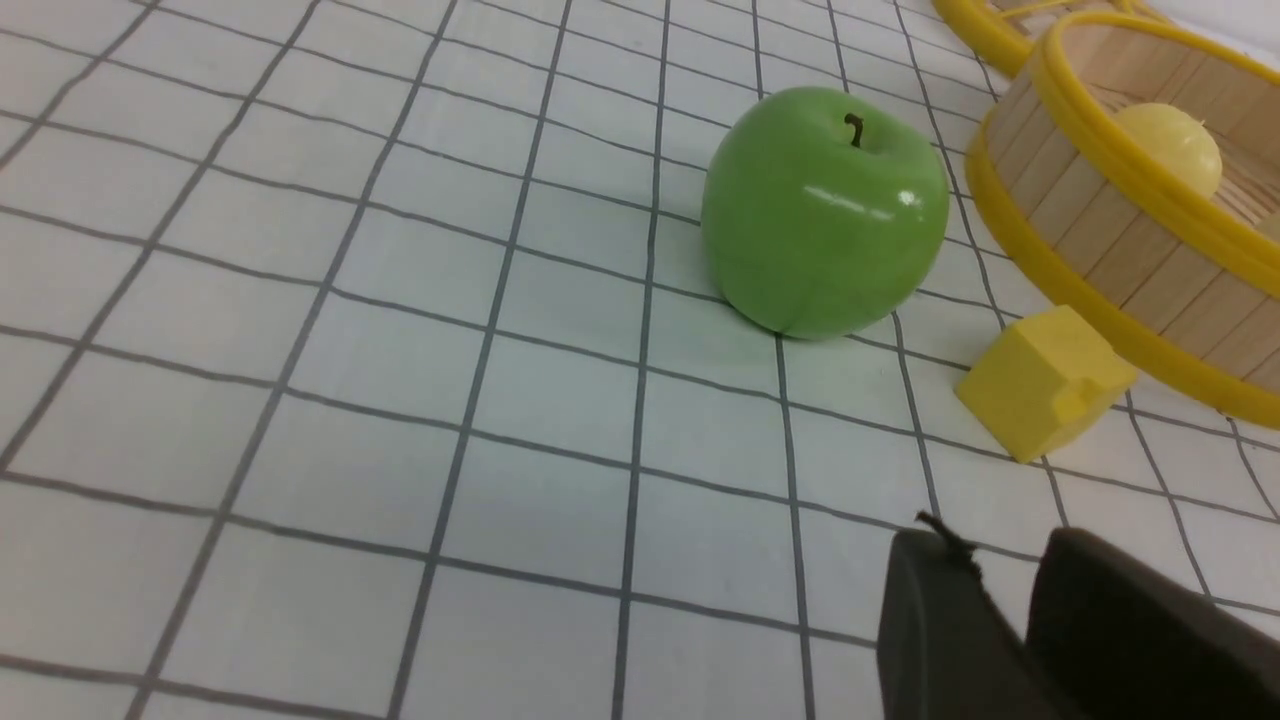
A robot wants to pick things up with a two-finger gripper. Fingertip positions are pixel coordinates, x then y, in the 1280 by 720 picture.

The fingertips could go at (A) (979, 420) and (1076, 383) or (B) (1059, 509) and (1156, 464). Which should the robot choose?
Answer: A

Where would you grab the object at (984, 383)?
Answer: [[982, 338], [1080, 471]]

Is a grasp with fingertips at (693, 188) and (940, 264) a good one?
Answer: Yes

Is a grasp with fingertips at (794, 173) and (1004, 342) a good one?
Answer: No

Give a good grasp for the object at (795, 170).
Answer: [[694, 154], [941, 284]]

